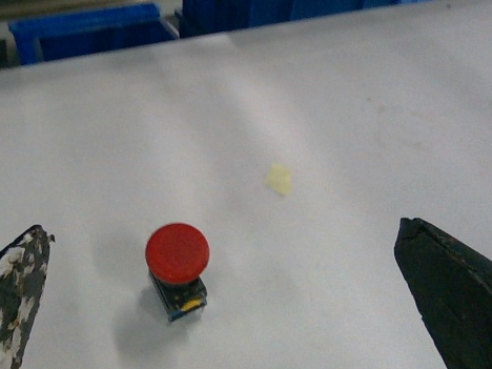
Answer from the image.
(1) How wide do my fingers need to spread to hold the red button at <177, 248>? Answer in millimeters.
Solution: approx. 37 mm
